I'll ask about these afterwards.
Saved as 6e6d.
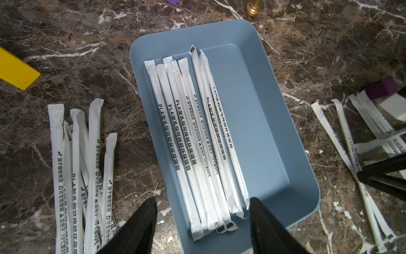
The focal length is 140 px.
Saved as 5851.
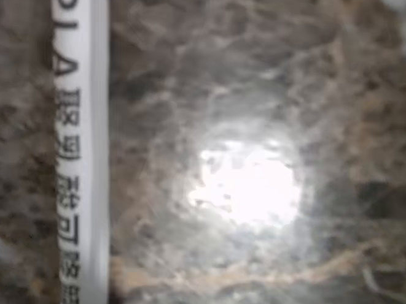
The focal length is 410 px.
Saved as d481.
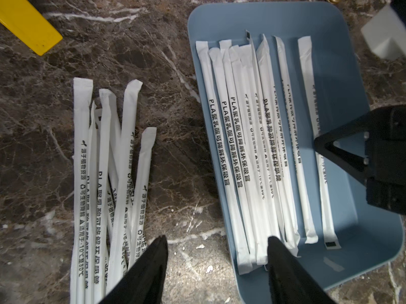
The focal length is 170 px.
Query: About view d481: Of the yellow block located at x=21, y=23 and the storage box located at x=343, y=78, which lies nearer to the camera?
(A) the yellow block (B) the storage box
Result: A
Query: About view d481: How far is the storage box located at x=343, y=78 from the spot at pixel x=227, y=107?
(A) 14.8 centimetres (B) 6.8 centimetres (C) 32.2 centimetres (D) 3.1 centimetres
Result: A
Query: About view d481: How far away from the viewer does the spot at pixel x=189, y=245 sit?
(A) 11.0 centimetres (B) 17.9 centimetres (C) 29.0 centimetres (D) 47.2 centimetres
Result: B
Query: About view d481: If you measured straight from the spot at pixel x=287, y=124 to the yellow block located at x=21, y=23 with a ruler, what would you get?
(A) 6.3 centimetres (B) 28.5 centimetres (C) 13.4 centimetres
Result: B
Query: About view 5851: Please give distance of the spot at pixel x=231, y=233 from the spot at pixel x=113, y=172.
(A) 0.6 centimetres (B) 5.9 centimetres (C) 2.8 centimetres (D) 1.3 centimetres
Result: C
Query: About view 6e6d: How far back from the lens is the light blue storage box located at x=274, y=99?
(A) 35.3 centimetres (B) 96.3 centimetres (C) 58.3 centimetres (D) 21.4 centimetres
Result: D
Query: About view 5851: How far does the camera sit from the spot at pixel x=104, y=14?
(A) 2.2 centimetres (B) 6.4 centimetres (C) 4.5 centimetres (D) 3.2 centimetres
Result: B
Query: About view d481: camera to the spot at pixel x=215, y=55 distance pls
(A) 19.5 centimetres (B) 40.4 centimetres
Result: A
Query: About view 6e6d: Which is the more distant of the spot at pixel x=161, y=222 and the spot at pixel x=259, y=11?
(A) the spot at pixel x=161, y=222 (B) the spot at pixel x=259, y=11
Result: B
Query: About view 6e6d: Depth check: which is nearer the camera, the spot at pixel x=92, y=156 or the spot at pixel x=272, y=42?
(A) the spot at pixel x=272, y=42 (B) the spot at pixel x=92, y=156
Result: B
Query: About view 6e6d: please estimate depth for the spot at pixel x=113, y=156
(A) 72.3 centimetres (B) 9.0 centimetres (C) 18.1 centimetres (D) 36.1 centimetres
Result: C
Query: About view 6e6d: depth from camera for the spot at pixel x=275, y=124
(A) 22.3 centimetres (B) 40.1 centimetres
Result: A
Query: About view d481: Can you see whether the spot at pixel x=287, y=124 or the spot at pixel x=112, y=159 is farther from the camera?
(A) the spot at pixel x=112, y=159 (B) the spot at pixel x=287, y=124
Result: B
